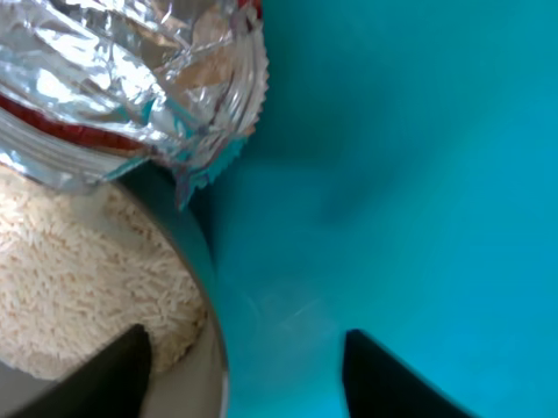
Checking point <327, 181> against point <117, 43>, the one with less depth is point <117, 43>.
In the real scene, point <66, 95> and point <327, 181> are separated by 7.7 centimeters, point to point.
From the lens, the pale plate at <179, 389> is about 12.0 centimeters away.
